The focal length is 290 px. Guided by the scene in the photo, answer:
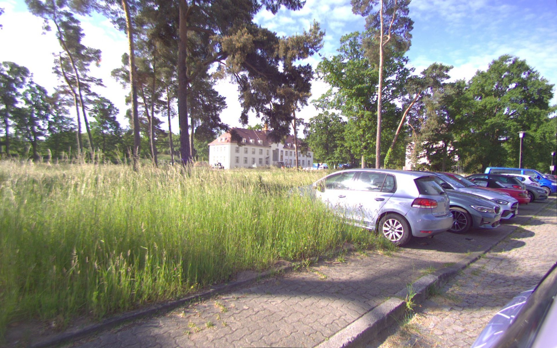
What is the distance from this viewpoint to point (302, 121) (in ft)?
210

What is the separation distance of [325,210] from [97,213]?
147 inches

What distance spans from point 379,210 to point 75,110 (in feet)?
157

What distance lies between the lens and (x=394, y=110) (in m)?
58.7

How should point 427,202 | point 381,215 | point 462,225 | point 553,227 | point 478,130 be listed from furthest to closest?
point 478,130 → point 553,227 → point 462,225 → point 381,215 → point 427,202

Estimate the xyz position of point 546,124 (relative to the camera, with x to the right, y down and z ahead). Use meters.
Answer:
(54.98, -8.98, 58.37)

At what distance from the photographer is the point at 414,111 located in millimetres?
52244

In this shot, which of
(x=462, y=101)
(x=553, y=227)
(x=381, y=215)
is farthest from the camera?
(x=462, y=101)

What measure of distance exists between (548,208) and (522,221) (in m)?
5.94

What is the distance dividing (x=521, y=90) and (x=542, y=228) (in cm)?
6838

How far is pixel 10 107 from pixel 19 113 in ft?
16.1

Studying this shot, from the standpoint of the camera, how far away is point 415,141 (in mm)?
51574

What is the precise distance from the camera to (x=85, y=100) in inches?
1826

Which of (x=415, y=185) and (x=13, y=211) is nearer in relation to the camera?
(x=13, y=211)

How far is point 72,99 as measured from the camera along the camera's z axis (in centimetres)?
4498

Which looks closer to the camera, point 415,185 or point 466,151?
point 415,185

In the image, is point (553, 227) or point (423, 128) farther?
point (423, 128)

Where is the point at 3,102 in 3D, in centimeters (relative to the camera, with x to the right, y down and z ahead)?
(-6805, -1638, 7222)

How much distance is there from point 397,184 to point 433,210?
2.62 feet

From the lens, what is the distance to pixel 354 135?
5511 centimetres

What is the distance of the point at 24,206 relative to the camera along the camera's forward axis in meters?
3.37

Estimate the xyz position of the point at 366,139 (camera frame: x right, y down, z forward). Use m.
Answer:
(17.80, -5.74, 55.93)

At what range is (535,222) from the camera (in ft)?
29.7
